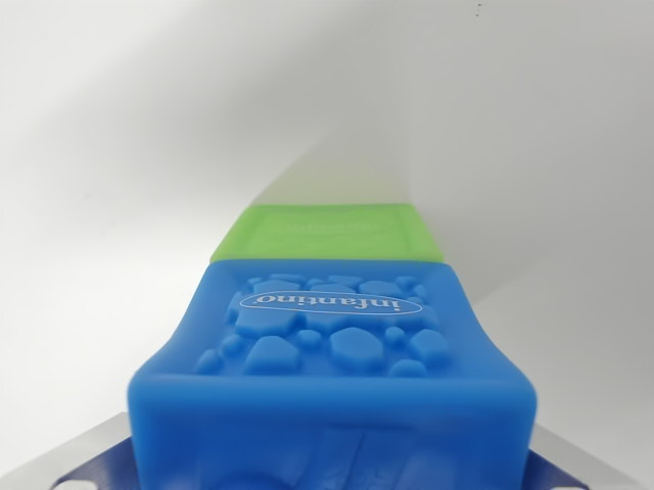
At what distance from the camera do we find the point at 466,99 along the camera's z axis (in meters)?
0.160

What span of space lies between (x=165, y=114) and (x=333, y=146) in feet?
0.175

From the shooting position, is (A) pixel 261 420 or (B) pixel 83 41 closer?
(A) pixel 261 420

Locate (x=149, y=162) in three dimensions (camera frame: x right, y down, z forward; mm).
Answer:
(-59, -27, 166)

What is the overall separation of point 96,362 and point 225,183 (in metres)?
0.082

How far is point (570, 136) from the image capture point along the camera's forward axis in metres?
0.163

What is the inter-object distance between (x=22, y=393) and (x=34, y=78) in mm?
112

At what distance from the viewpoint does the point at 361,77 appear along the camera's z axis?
0.518ft

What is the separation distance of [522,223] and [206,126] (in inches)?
4.20

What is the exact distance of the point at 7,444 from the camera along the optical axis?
7.77 inches

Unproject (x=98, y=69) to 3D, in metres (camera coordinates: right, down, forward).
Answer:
(-0.071, -0.054, 0.158)

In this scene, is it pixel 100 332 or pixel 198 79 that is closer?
pixel 198 79

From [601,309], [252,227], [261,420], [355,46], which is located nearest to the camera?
[261,420]

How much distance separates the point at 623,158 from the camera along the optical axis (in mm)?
165

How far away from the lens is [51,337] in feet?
0.604

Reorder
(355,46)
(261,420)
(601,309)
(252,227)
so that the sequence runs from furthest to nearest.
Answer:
(601,309), (355,46), (252,227), (261,420)

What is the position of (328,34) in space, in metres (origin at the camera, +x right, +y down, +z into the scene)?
(-0.002, -0.063, 0.155)

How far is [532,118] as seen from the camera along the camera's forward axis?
0.161 meters

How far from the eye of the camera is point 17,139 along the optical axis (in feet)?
0.538

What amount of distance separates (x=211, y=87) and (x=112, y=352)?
0.100m

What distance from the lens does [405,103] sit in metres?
0.160

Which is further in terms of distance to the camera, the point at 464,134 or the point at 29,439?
the point at 29,439

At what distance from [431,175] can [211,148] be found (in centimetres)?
7.1
